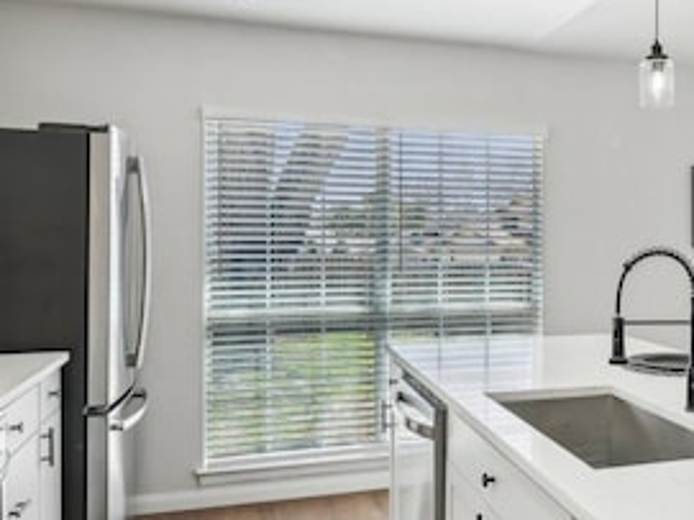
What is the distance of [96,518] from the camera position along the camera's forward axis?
3.28 meters

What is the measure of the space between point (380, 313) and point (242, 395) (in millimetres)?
799

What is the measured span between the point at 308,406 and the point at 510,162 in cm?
171

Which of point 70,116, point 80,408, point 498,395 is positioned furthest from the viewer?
point 70,116

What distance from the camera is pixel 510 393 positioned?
2139 millimetres

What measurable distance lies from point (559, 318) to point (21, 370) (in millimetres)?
2708

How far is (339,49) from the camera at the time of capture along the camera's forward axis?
4.23 m

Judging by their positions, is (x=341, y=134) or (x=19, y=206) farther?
(x=341, y=134)

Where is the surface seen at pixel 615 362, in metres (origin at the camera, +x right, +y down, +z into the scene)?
(0.87, 0.33, 2.43)

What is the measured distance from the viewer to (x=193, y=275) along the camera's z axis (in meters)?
4.15

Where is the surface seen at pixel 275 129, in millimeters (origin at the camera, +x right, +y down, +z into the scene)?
(-329, -665, 4181)

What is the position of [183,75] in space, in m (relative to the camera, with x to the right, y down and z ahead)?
(-0.76, -0.91, 4.14)

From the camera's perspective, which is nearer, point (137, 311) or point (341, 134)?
point (137, 311)

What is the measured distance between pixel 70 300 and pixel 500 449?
6.71 ft

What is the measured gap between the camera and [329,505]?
4.12 metres

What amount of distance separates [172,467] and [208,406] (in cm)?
33

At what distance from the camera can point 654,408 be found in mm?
1925

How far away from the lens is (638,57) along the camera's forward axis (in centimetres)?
441

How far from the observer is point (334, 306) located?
14.0 ft

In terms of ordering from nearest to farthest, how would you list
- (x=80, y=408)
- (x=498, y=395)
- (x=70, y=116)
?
1. (x=498, y=395)
2. (x=80, y=408)
3. (x=70, y=116)

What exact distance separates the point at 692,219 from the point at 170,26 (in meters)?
3.08

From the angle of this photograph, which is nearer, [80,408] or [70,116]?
[80,408]

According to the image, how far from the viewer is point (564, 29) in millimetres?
3965
